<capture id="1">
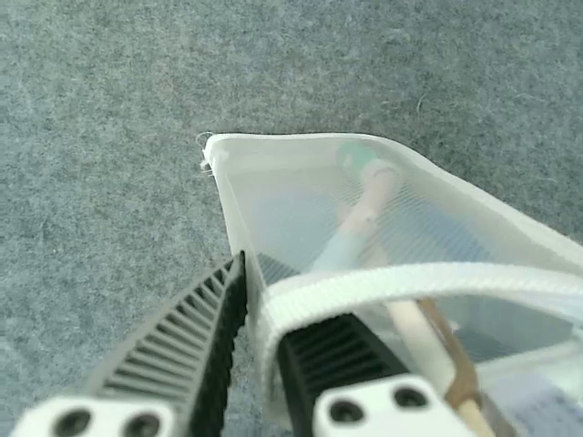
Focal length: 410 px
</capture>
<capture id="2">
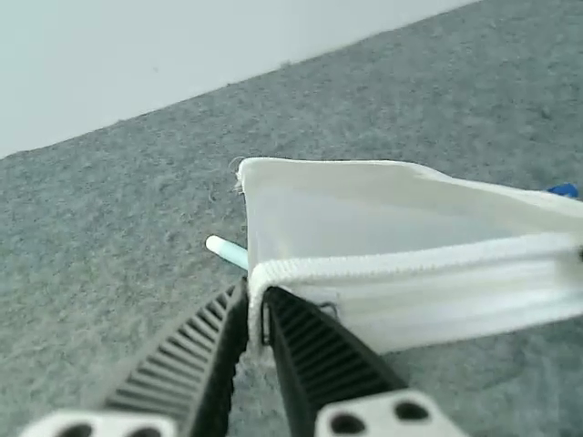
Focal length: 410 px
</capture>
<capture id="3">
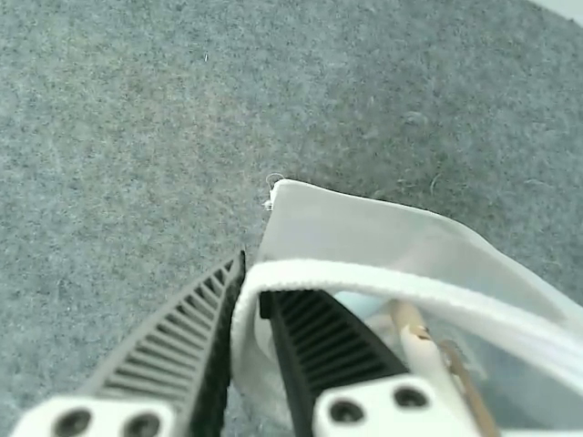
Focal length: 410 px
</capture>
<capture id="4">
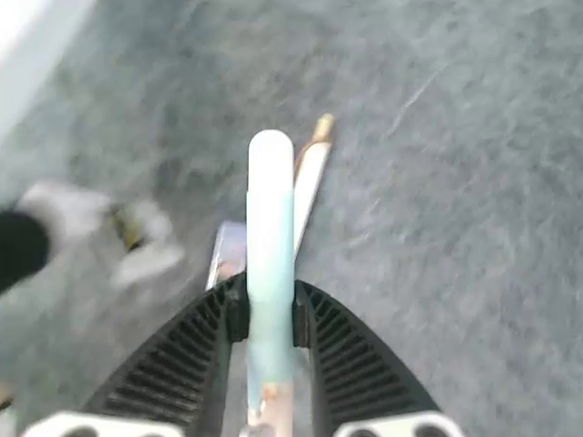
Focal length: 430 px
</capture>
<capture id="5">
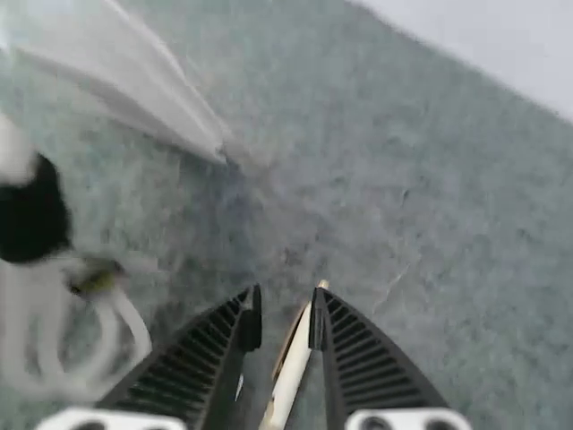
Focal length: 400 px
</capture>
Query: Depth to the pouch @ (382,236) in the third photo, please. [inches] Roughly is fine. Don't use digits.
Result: Eleven inches
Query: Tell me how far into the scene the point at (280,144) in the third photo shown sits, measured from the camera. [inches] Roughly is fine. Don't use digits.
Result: Eleven inches
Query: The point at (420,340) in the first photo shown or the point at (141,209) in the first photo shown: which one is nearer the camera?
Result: The point at (420,340) in the first photo shown
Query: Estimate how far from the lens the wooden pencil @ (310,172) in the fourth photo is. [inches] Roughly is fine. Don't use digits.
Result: Nine inches
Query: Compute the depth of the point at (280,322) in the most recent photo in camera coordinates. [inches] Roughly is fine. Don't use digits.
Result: Eight inches
